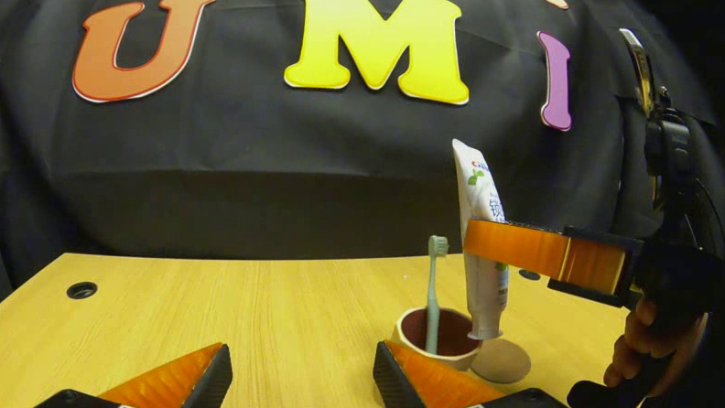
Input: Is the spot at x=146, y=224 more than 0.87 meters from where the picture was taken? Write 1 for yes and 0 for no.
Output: 0
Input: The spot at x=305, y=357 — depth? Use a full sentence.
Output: The spot at x=305, y=357 has a depth from the camera of 0.288 meters.
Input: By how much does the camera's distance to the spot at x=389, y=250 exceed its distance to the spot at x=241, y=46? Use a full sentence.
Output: The additional distance from the camera to the spot at x=389, y=250, beyond the spot at x=241, y=46, is 0.210 meters.
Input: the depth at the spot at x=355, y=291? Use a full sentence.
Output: The distance between the lens and the spot at x=355, y=291 is 0.467 meters.
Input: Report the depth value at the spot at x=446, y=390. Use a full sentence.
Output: The range from the camera to the spot at x=446, y=390 is 0.090 meters.
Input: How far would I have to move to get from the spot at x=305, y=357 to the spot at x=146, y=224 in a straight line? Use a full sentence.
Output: A string stretched from the spot at x=305, y=357 to the spot at x=146, y=224 would measure 0.394 meters.
